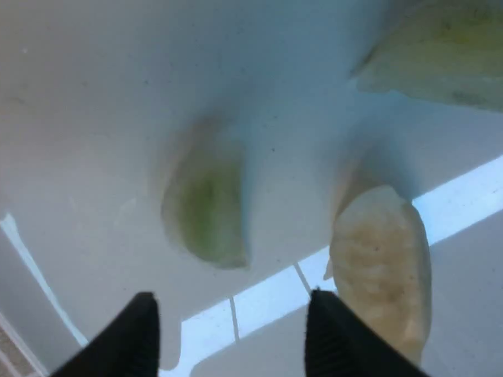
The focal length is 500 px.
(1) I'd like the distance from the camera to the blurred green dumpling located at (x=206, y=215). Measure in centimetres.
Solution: 15.5 centimetres.
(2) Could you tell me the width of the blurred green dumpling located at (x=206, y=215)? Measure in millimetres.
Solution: 25 millimetres.
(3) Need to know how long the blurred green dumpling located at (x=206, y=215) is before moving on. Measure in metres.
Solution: 0.036 metres.
